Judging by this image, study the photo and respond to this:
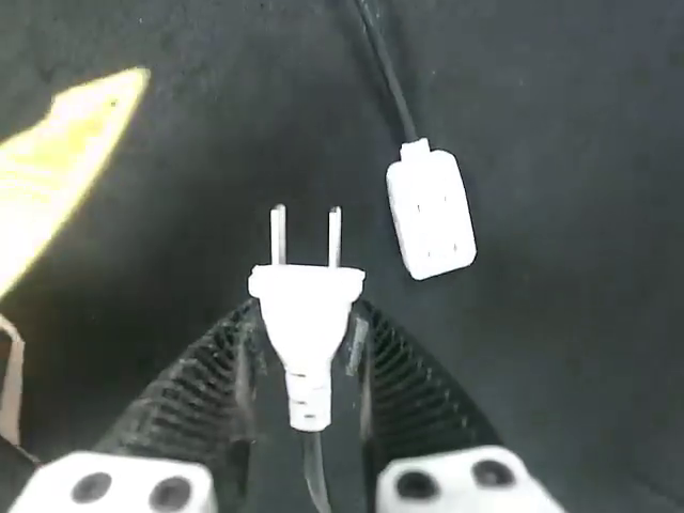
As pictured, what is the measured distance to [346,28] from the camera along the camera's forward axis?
0.211 m

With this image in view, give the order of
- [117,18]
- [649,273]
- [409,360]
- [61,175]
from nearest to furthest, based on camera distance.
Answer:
[61,175] → [409,360] → [117,18] → [649,273]

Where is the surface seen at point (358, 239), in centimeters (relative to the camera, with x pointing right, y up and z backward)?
(1.1, 0.5, -23.6)

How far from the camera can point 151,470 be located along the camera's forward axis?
0.239 feet

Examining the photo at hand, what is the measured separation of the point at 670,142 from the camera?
0.228m

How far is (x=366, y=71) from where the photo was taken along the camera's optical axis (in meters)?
0.216

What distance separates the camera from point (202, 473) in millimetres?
73

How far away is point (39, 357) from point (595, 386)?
0.952 feet

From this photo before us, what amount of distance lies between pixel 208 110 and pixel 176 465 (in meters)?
0.176

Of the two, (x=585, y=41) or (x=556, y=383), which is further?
(x=556, y=383)

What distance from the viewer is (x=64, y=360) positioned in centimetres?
24.8

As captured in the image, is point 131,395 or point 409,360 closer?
point 409,360

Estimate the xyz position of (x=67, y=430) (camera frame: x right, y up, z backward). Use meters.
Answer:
(-0.142, -0.096, -0.259)

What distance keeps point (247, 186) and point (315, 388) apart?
5.14 inches

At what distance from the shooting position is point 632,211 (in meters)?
0.236

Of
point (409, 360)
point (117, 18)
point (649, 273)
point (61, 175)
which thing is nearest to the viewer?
point (61, 175)

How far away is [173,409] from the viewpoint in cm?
8.9

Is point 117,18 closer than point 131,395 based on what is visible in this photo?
Yes

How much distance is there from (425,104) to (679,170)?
4.97 inches

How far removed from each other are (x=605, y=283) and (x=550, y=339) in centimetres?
3.9

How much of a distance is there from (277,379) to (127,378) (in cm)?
7.7

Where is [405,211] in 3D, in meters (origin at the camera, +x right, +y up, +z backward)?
(0.031, 0.017, -0.215)

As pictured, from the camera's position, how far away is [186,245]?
0.234 m
